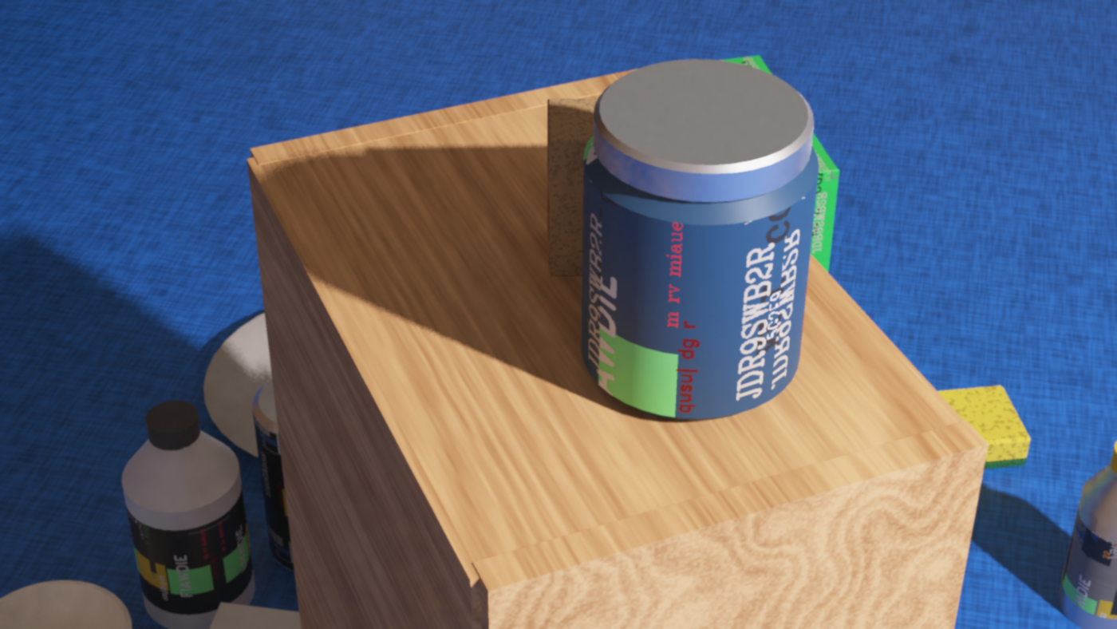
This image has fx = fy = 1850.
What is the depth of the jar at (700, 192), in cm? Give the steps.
Real span ≈ 12.8 cm
Edges: (697, 420), (702, 59)
Apparent span = √((702 - 697)² + (420 - 59)²) = 361 px
Depth = focal length × real span / apparent span = 1850 × 12.8 / 361 = 65.6 cm
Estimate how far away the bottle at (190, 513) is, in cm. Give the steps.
Real span ≈ 6.8 cm
Edges: (129, 523), (244, 506)
Apparent span = √((244 - 129)² + (523 - 506)²) = 116 px
Depth = focal length × real span / apparent span = 1850 × 6.8 / 116 = 108.4 cm
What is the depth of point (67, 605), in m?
1.132
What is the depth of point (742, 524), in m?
0.631
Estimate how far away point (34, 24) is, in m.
1.760
